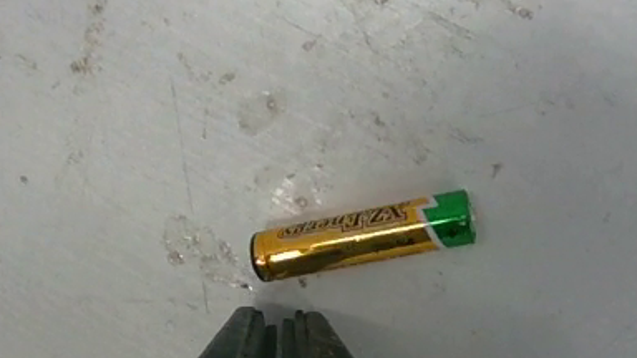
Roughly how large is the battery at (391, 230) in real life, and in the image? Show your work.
Physical size ≈ 4.4 cm
Edges: (251, 257), (471, 215)
Size in the image = sqrt((471 - 251)^2 + (257 - 215)^2) = 224 px
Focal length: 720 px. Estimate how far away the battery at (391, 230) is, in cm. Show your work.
Distance = focal length * physical size / size in the image = 720 * 4.4 / 224 = 14.1 cm
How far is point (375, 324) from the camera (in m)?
0.147
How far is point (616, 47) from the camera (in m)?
0.125
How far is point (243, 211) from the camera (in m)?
0.149
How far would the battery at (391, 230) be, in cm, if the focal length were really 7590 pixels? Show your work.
Distance = focal length * physical size / size in the image = 7590 * 4.4 / 224 = 149.1 cm
